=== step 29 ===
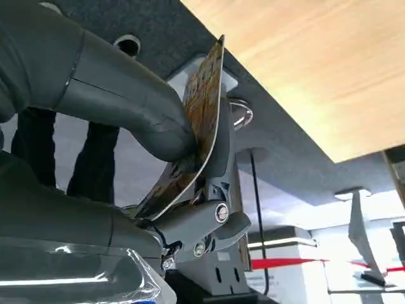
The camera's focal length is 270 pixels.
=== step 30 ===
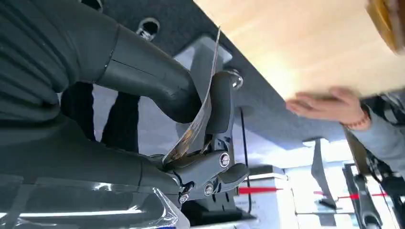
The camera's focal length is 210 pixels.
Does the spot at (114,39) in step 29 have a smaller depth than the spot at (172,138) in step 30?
Yes.
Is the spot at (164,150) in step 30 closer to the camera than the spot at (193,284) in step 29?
No.
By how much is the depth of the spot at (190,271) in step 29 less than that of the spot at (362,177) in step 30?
22.9 inches.
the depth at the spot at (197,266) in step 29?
39.2 inches.
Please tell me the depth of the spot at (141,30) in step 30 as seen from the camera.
49.2 inches.
